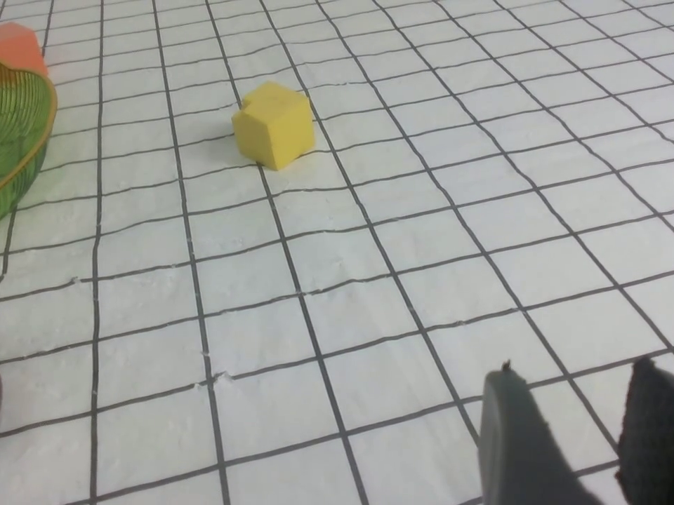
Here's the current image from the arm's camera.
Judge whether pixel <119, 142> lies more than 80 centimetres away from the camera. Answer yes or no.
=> no
